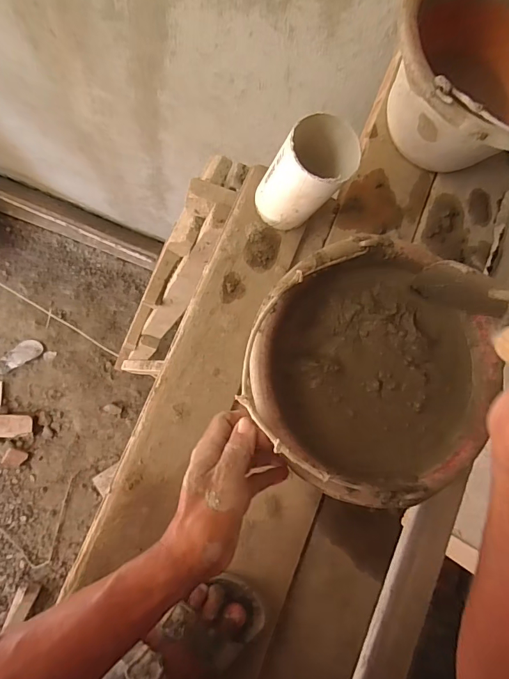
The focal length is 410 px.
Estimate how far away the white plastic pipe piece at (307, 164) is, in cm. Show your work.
Endpoints: (349, 124), (260, 217)
Real size ≈ 14.7 cm
Size in pixels = √((349 − 260)² + (217 − 124)²) = 129 px
Distance from the camera = focal length × real size ÷ size in pixels = 410 × 14.7 ÷ 129 = 46.7 cm
